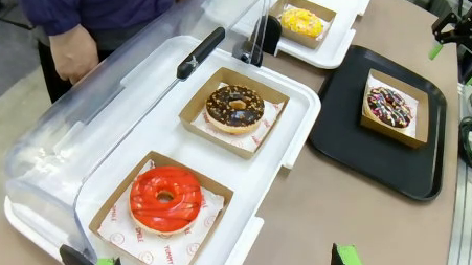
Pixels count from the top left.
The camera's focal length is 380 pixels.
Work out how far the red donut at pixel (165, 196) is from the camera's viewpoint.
47.8cm
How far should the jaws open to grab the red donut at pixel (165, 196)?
9.1cm
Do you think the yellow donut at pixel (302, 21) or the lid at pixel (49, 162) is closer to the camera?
The lid
